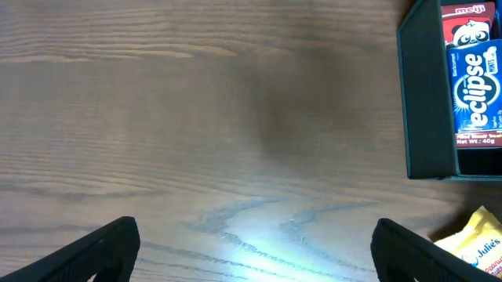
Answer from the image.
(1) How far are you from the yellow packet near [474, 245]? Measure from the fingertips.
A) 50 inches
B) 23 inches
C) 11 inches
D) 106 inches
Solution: C
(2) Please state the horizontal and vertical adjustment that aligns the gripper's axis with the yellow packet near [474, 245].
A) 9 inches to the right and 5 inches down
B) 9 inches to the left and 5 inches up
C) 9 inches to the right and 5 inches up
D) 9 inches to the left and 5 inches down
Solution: A
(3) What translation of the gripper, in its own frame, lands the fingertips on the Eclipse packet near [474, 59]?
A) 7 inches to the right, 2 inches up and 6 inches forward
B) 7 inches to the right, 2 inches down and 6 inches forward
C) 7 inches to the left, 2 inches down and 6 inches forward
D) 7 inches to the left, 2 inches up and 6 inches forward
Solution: A
